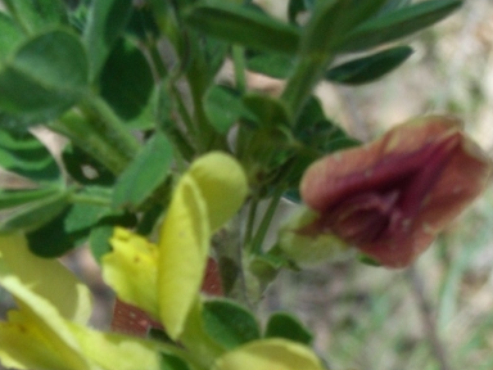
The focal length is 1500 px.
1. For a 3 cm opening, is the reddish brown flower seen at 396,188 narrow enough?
Yep
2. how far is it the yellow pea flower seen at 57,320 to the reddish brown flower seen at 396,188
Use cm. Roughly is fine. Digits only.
4
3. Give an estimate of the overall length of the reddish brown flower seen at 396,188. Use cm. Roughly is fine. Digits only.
2
